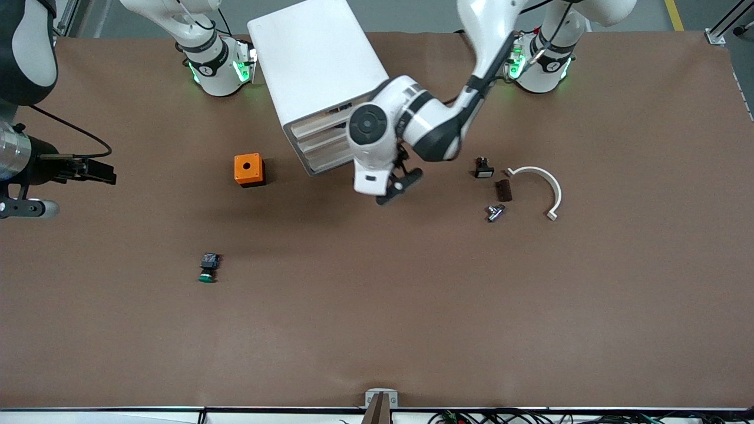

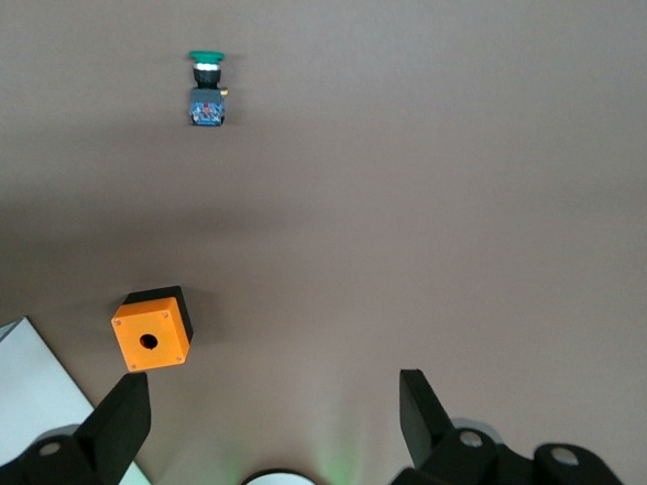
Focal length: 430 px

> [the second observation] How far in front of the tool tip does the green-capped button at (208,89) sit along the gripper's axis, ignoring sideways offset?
32.6 cm.
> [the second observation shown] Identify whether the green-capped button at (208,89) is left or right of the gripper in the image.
Easy: left.
